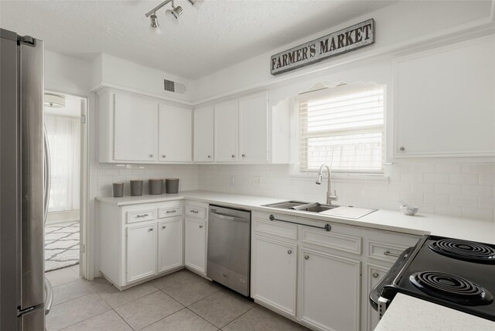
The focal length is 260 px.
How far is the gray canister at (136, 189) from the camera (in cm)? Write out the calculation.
Opposite edges: (136, 179), (136, 196)
Physical span ≈ 21.3 cm
Apparent span = 196 - 179 = 17 px
Depth = focal length * physical span / apparent span = 260 * 21.3 / 17 = 325.8 cm
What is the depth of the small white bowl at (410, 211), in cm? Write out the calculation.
Opposite edges: (400, 208), (418, 211)
Physical span ≈ 14.2 cm
Apparent span = sqrt((418 - 400)^2 + (211 - 208)^2) = 18 px
Depth = focal length * physical span / apparent span = 260 * 14.2 / 18 = 205.1 cm
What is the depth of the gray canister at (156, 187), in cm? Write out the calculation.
Opposite edges: (155, 178), (155, 194)
Physical span ≈ 21.7 cm
Apparent span = 194 - 178 = 16 px
Depth = focal length * physical span / apparent span = 260 * 21.7 / 16 = 352.6 cm
